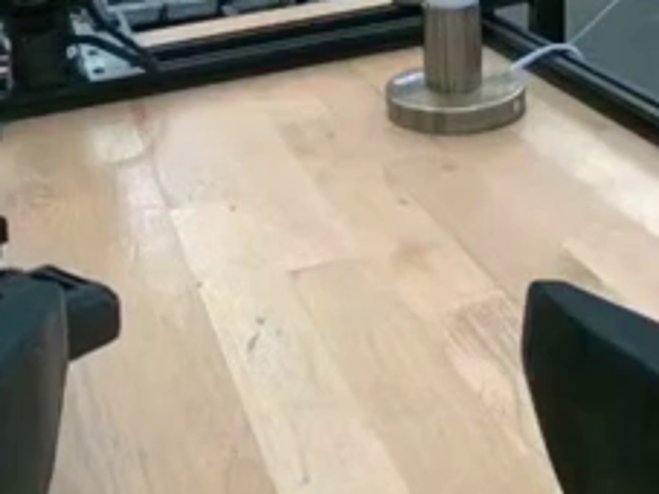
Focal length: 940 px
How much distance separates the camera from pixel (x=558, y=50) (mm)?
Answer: 720
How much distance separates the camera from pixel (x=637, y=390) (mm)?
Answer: 87
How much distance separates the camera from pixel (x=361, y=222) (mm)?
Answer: 554
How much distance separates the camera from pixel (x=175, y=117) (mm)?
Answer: 713
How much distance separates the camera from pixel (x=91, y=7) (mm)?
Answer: 776
